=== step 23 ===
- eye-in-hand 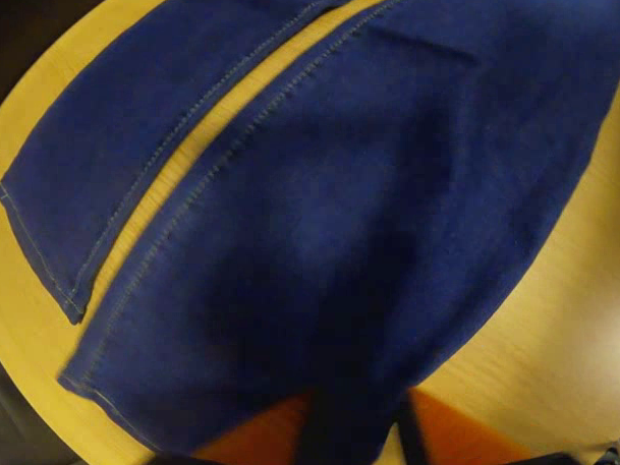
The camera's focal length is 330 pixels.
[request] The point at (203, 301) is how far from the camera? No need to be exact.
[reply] 14 centimetres
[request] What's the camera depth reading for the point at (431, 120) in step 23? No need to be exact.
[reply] 13 centimetres
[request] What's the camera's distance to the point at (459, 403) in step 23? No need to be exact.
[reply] 11 centimetres
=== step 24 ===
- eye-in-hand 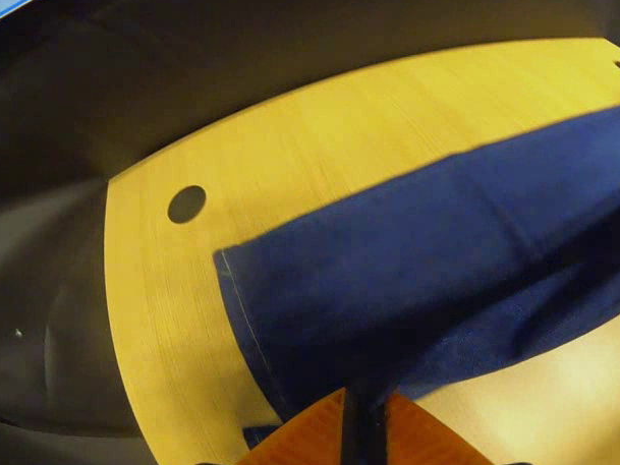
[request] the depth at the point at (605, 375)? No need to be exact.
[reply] 17 centimetres
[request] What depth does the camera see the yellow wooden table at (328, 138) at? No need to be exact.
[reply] 38 centimetres
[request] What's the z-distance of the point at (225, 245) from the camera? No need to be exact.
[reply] 33 centimetres
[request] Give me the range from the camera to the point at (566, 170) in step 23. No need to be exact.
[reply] 12 centimetres
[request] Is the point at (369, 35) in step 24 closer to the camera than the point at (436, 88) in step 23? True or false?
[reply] False
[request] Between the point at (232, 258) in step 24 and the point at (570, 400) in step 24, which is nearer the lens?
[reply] The point at (570, 400) in step 24
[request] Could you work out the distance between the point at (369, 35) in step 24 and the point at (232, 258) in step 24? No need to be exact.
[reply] 34 centimetres
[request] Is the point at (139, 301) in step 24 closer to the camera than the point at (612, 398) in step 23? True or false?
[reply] False
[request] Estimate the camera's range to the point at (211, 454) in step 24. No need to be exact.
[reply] 23 centimetres
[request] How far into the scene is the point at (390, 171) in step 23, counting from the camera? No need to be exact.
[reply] 13 centimetres
